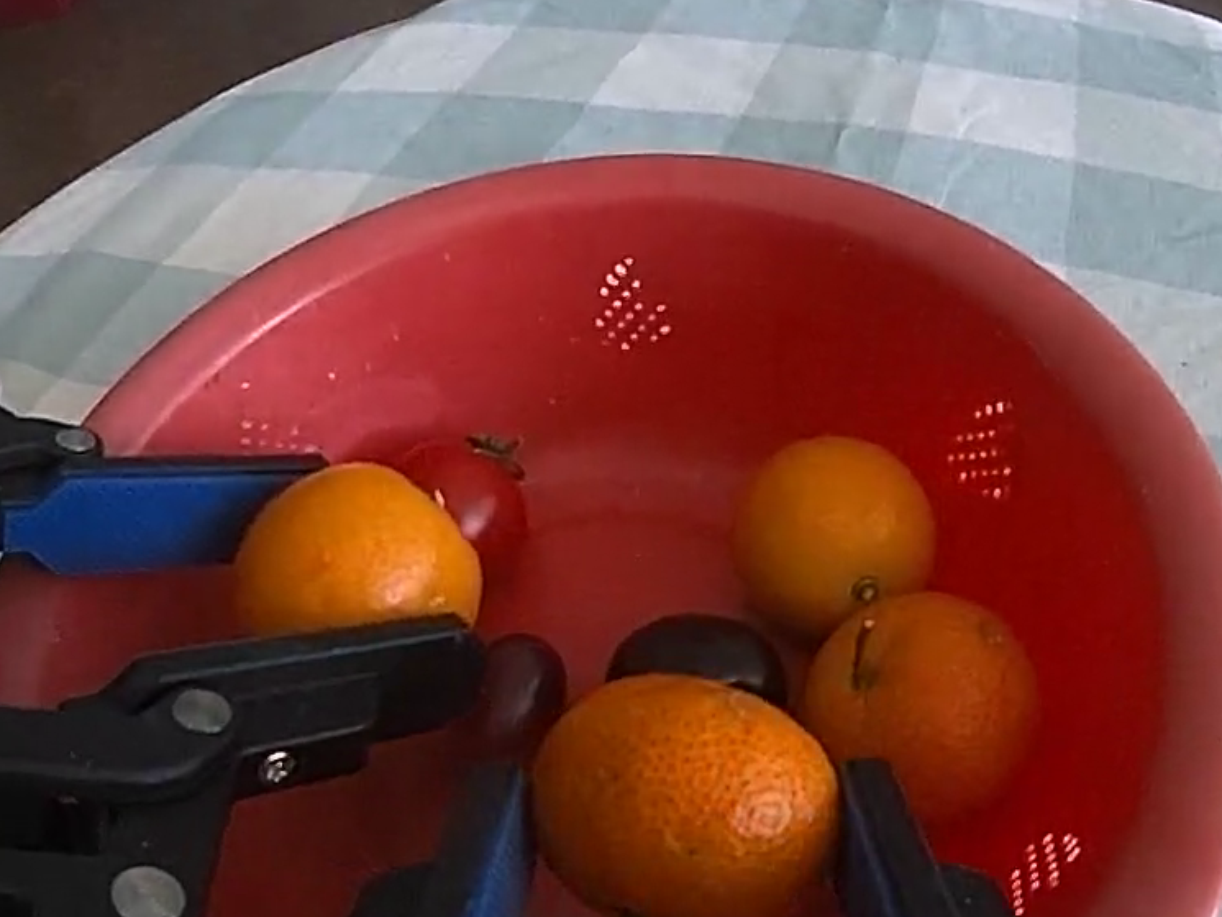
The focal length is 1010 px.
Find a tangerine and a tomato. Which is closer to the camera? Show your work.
Tangerine: at (688, 811), depth ≈ 10.2 cm
Tomato: at (478, 478), depth ≈ 18.9 cm
Compare the depths: 10.2 < 18.9
Closer to the camera: tangerine
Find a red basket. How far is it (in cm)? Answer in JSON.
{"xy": [660, 322], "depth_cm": 20.7}
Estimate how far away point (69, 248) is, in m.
0.309
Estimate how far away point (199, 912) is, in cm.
7.8
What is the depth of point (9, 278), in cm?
30.6
